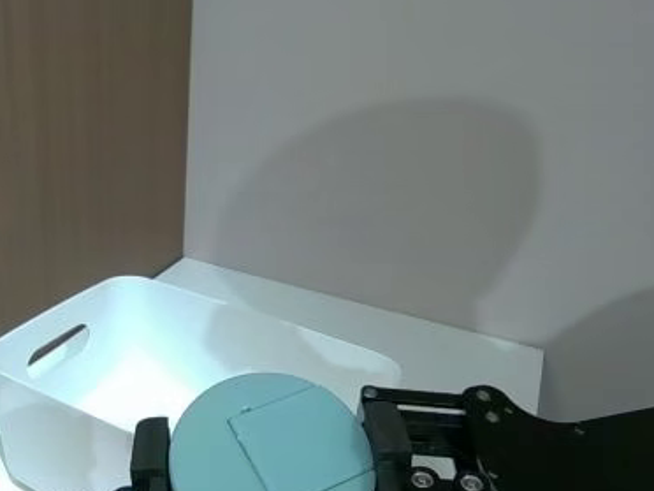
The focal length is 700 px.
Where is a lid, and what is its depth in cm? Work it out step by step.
Pixel: (269, 456)
Opposite edges: (172, 484), (371, 468)
Span in the image = √((371 − 172)² + (484 − 468)²) = 200 px
Actual span ≈ 4.8 cm
Depth = focal length × actual span / span in the image = 700 × 4.8 / 200 = 16.8 cm
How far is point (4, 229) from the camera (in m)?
0.659
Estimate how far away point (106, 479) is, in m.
0.500
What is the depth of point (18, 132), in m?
0.650
